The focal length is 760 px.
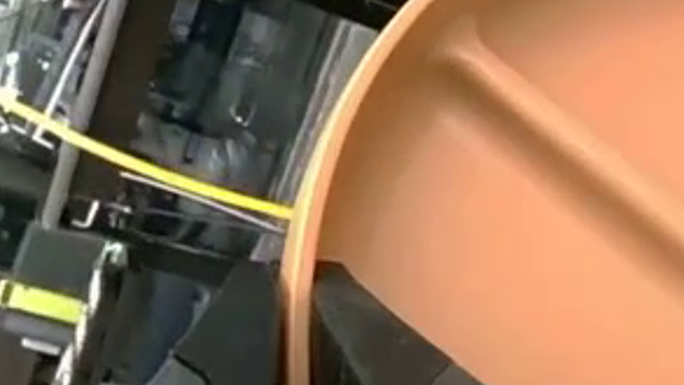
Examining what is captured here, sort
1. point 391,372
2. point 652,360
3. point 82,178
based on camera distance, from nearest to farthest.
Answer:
point 391,372 < point 652,360 < point 82,178

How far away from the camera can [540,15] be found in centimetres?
14.6

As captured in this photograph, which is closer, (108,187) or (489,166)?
(489,166)

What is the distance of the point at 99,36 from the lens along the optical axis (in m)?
0.75

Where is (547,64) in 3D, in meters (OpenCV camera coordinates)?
(0.037, -0.024, 0.148)

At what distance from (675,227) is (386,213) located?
0.05m

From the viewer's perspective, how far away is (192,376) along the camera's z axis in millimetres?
71

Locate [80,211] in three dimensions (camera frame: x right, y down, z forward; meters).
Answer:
(-0.293, 0.021, 0.813)

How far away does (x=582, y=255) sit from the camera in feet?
0.45

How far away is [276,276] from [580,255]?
60 mm

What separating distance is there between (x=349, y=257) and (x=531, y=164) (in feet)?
0.13

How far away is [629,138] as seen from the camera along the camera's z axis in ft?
0.49

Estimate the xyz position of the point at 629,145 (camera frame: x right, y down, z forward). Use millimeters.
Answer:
(52, -9, 148)

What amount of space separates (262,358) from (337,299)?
2.0 centimetres

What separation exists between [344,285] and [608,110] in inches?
2.96

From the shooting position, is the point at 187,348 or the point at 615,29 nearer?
the point at 187,348

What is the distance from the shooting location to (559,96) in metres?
0.15

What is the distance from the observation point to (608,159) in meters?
0.14

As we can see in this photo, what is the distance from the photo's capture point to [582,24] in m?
0.15

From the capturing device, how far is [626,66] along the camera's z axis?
0.15 meters

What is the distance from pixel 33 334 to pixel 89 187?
1.44 meters

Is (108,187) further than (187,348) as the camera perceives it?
Yes

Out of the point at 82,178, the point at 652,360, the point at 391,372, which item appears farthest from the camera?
the point at 82,178
